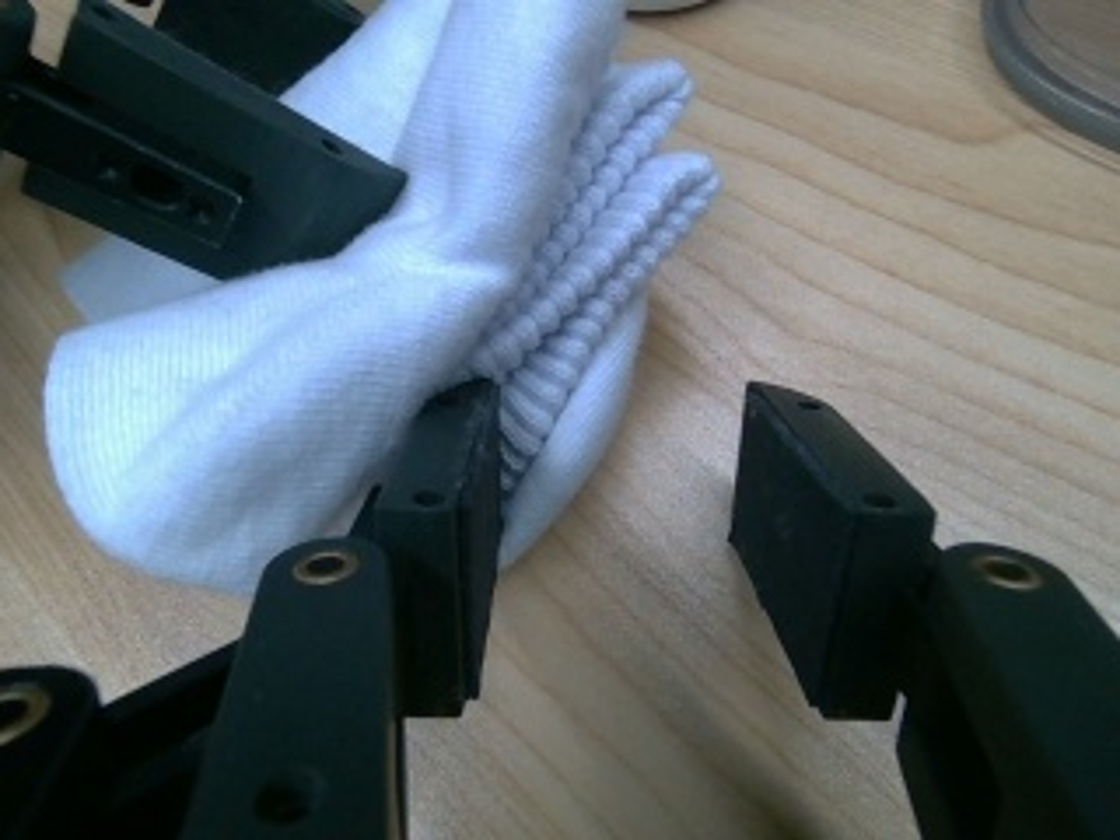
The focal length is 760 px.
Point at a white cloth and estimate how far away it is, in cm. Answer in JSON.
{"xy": [236, 393], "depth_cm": 8.6}
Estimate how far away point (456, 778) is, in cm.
10.0
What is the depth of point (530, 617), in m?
0.109
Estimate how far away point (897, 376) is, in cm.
12.0
